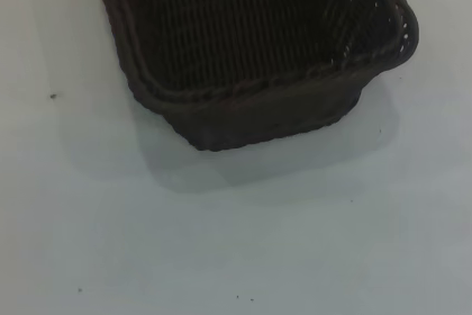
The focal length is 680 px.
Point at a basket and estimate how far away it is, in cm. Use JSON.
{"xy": [253, 38], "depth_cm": 57.9}
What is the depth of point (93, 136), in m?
0.534
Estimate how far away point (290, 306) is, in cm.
46.2
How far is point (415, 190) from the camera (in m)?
0.511
